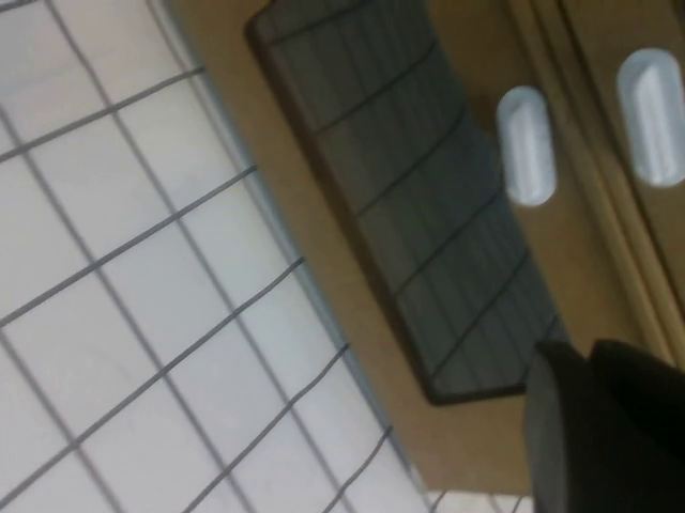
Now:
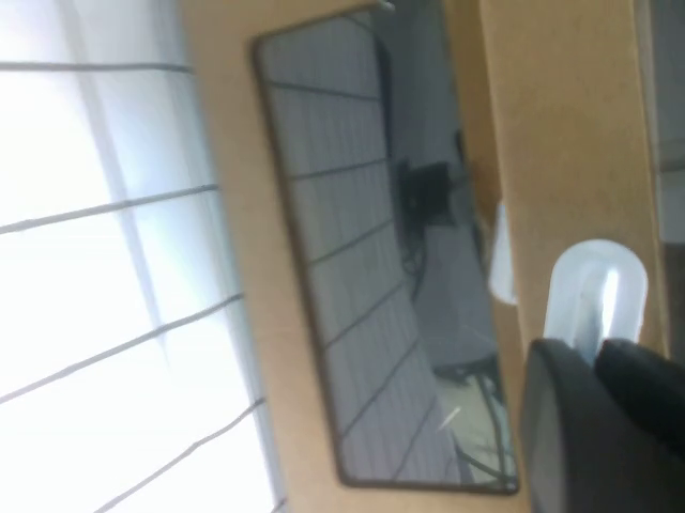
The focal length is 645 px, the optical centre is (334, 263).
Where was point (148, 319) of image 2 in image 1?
[223, 304]
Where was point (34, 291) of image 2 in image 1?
[118, 309]
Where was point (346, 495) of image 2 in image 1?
[438, 412]
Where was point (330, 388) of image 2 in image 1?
[397, 326]
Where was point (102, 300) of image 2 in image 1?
[178, 300]
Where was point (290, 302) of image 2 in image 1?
[343, 258]
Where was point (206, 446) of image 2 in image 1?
[304, 396]
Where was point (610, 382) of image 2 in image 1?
on the gripper
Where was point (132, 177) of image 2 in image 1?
[175, 188]
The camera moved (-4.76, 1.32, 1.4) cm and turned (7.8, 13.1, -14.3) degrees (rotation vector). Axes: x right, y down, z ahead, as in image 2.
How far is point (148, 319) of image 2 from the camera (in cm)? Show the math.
Match in image 1: (223, 304)
Lens distortion: small
With the camera's turn undone = (223, 304) rotated by (-7.8, -13.1, 14.3) degrees = (41, 348)
Parallax in x = 41 - 148 = -107 px
Pixels from centre = 41 - 334 = -293 px
Depth = (focal length · move right - pixels from centre · move ahead) / parallax = (645 · (-4.76) - (-293) · 1.4) / (-107) = (-3070.2 - (-410.2)) / (-107) = -2660 / (-107) = 24.9 cm
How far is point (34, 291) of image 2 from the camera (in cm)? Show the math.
Match in image 1: (118, 309)
Lens distortion: small
With the camera's turn undone = (118, 309) rotated by (-7.8, -13.1, 14.3) degrees = (-84, 326)
Parallax in x = -84 - 34 = -118 px
Pixels from centre = -84 - 334 = -418 px
Depth = (focal length · move right - pixels from centre · move ahead) / parallax = (645 · (-4.76) - (-418) · 1.4) / (-118) = (-3070.2 - (-585.2)) / (-118) = -2485 / (-118) = 21.1 cm
